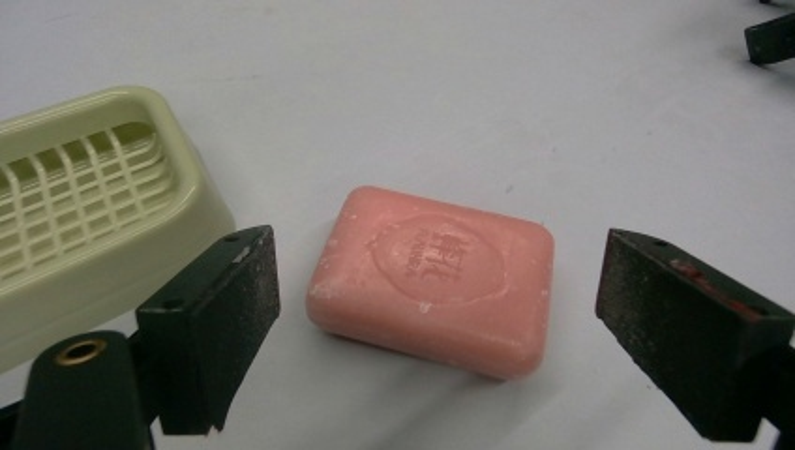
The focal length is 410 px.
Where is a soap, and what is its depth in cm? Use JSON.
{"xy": [432, 280], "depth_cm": 12.8}
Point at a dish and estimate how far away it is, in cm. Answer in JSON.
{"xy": [89, 199], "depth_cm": 15.9}
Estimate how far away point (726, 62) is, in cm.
24.5
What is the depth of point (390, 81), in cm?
22.8
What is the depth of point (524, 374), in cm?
12.2
